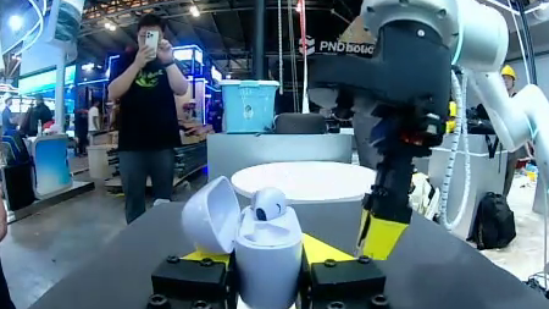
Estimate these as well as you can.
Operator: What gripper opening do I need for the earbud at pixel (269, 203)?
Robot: 14 mm
